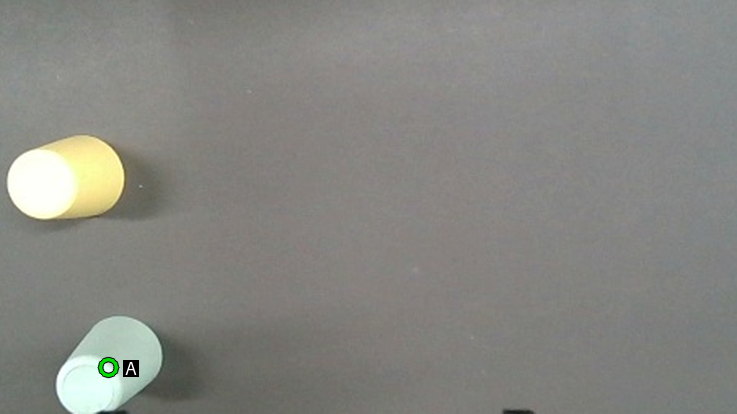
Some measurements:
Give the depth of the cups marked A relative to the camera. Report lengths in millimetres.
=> 524
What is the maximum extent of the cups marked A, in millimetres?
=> 105
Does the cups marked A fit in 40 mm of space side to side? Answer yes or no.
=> No.
